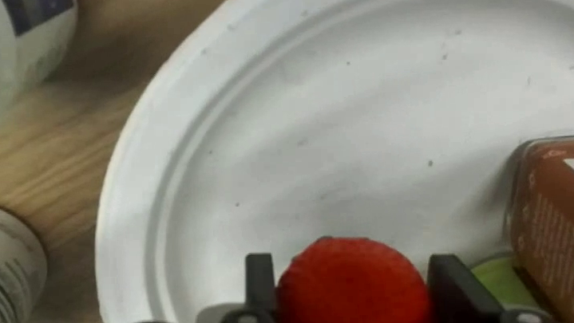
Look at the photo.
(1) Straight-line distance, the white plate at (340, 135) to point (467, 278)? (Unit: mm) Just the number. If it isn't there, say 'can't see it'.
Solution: 64
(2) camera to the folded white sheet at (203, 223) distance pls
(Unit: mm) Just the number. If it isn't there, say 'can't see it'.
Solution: can't see it
